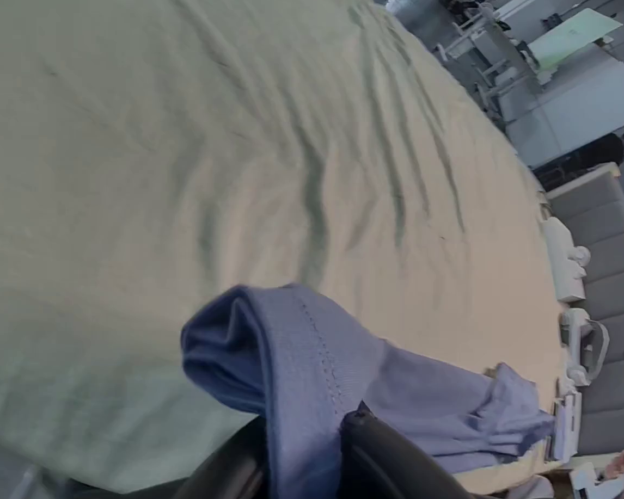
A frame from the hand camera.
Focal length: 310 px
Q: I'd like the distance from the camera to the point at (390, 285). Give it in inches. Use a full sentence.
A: From the viewpoint of this photo, the point at (390, 285) is 13.9in away.
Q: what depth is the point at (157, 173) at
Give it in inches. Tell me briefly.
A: The point at (157, 173) appears at a camera distance of 9.4in.
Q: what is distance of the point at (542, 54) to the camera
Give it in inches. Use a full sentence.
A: The point at (542, 54) has a depth from the camera of 105.2in.
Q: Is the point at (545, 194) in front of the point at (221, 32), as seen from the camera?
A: No
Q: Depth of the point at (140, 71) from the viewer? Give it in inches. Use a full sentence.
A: As far as I can tell, the point at (140, 71) is 10.1in from the camera.
